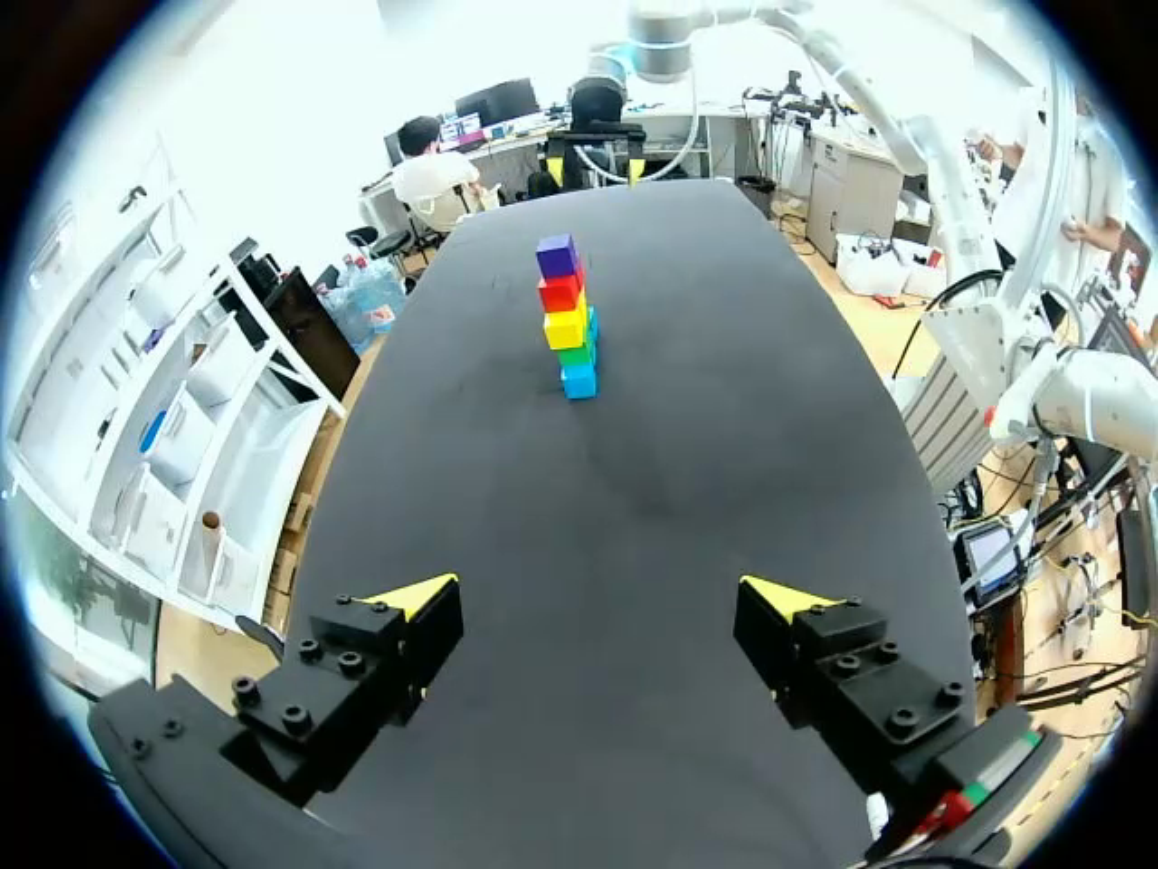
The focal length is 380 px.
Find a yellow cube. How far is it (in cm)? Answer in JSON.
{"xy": [565, 326], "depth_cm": 34.0}
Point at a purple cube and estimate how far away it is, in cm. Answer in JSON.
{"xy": [556, 254], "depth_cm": 31.0}
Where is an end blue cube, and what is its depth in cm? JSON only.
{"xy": [581, 381], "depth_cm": 38.0}
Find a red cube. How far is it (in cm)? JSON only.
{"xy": [556, 290], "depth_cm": 32.6}
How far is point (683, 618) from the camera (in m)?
0.261
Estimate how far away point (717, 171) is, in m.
2.318
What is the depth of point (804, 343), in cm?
39.5
